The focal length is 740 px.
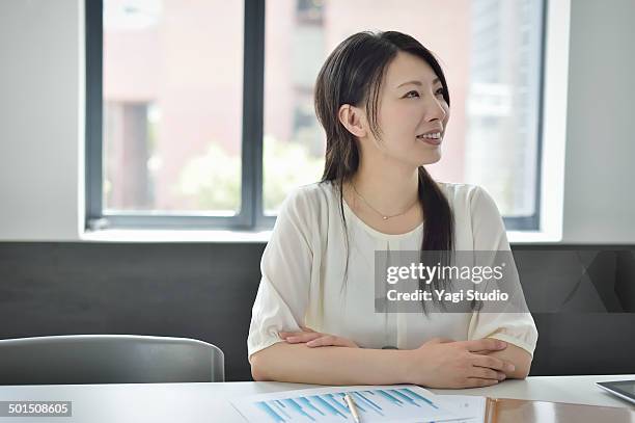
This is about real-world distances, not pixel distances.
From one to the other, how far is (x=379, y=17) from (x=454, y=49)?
0.34 meters

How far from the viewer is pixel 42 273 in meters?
2.45

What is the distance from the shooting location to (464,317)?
1.71m

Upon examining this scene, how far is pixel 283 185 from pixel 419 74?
3.94 feet

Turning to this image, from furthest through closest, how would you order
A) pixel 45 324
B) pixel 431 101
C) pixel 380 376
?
pixel 45 324
pixel 431 101
pixel 380 376

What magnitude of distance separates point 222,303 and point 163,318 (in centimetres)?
21

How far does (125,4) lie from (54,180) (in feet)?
2.42

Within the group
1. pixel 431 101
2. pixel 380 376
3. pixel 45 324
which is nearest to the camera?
pixel 380 376

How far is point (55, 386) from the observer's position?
1.35 m

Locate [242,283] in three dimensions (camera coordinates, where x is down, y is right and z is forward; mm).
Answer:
(246, -259, 2531)

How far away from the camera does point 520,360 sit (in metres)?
1.50

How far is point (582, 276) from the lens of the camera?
9.04ft

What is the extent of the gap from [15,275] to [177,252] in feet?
1.76

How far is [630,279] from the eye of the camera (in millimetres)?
2688

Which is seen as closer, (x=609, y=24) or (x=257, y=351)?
(x=257, y=351)

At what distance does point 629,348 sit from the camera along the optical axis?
8.90 ft

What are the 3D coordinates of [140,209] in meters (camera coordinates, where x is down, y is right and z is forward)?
(-0.01, -0.68, 2.81)

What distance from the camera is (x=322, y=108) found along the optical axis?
6.07 ft

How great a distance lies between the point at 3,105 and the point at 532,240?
1892mm

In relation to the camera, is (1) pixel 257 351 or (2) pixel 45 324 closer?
(1) pixel 257 351

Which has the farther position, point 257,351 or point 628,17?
point 628,17

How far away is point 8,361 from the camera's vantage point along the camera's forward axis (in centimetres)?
150

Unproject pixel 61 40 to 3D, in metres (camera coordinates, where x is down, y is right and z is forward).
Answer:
(-0.57, -0.86, 2.47)
